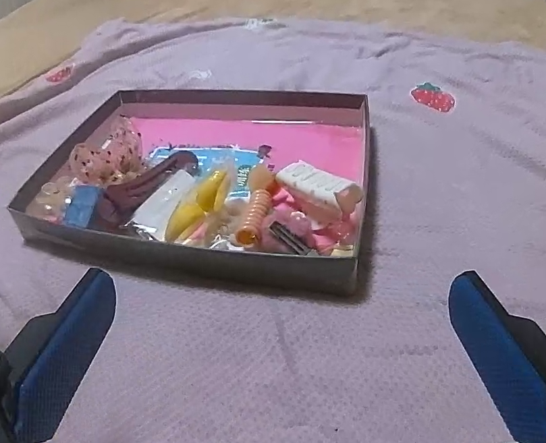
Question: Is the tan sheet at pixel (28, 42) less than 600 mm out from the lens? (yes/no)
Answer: No

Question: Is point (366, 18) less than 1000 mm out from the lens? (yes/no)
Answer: Yes

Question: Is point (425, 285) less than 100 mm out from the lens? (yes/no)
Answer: No

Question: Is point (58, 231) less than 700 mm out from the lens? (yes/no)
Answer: Yes

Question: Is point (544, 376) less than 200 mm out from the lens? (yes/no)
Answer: Yes

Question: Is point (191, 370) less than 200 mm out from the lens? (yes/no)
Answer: No

